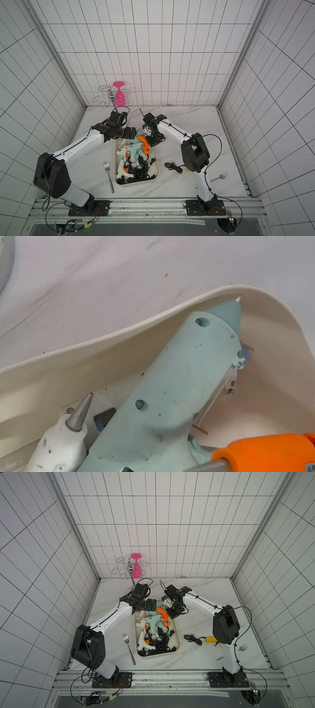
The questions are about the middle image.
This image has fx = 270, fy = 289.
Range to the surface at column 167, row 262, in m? 0.261 m
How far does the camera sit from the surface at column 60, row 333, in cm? 22.5 cm
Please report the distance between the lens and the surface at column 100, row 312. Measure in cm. 23.7 cm
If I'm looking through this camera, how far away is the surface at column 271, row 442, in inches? 5.9 in
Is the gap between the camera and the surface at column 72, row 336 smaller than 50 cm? yes
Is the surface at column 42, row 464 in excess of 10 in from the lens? no
